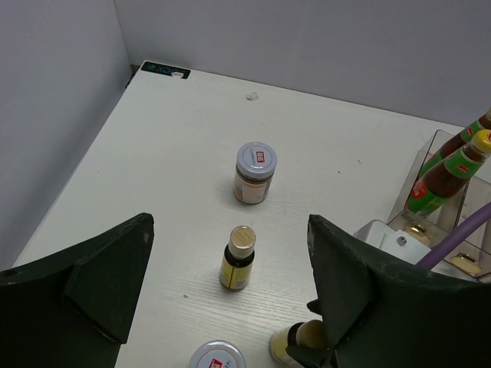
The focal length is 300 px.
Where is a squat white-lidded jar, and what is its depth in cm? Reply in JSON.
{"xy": [256, 157], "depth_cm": 45.5}
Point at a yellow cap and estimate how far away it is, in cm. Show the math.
Pixel: (481, 139)
Opposite edges: (481, 130), (481, 150)
Size in the image = 150 - 130 = 20 px
Real size ≈ 2.6 cm
Distance from the camera = focal length · real size / size in the image = 300 · 2.6 / 20 = 39.0 cm
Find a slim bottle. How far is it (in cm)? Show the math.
Pixel: (449, 175)
Opposite edges: (442, 161), (462, 186)
Size in the image = √((462 - 442)² + (186 - 161)²) = 32 px
Real size ≈ 4.7 cm
Distance from the camera = focal length · real size / size in the image = 300 · 4.7 / 32 = 44.1 cm
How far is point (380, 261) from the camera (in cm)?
8.6
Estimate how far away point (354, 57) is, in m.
0.597
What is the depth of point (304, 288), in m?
0.452
